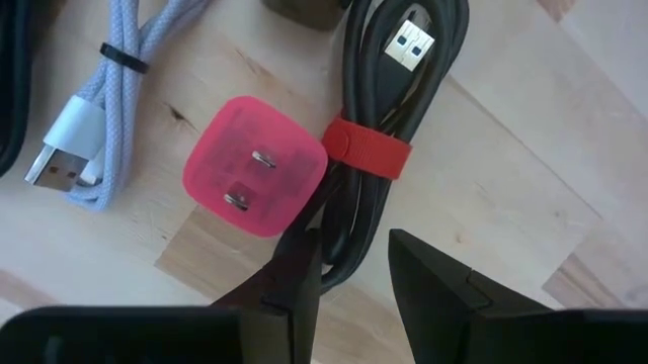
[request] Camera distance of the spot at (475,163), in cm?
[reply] Around 14.3 cm.
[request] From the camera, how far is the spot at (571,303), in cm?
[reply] Roughly 16.6 cm from the viewpoint.
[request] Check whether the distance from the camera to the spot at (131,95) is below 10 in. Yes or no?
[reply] yes
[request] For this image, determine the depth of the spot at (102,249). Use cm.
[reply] Approximately 13.2 cm.
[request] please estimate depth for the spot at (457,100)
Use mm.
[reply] 136 mm.
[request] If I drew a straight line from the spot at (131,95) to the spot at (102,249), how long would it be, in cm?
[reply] Roughly 6.8 cm in a straight line.
